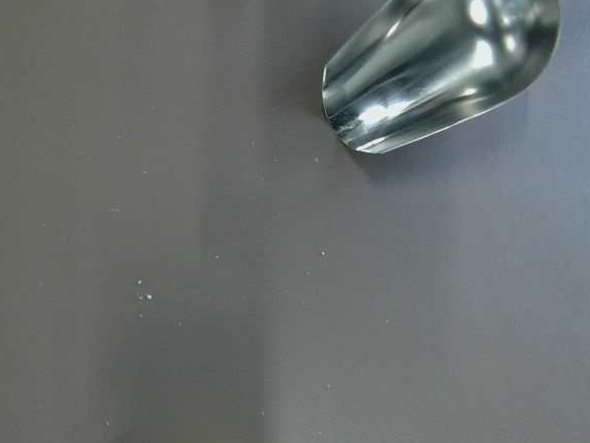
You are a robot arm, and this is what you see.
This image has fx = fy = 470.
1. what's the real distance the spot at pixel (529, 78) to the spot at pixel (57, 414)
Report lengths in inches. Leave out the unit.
14.3
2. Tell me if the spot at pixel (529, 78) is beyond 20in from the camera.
no
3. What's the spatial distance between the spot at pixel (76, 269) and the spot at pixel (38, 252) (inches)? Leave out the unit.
1.1
